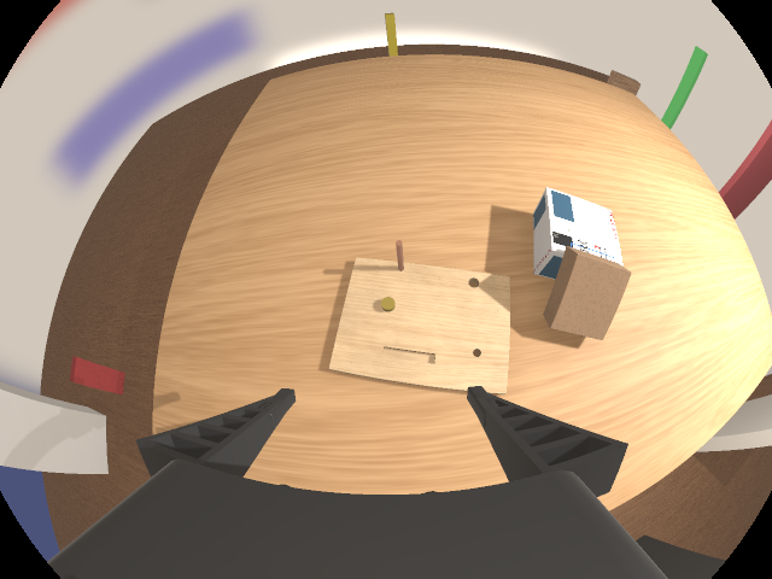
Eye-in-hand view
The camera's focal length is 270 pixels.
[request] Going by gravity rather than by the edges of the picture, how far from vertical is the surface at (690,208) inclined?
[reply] 90 degrees.
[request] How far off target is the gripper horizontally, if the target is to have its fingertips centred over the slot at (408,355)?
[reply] 4.9 centimetres.
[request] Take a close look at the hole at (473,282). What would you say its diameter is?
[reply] 1.3 centimetres.
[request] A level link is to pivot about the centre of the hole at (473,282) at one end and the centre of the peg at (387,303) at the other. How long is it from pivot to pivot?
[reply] 10.0 centimetres.
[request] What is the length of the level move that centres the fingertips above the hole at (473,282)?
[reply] 15.5 centimetres.
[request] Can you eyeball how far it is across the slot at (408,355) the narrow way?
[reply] 1.0 centimetres.
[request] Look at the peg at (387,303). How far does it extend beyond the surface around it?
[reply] 0.7 centimetres.
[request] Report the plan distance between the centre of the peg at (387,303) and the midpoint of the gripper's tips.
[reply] 10.1 centimetres.
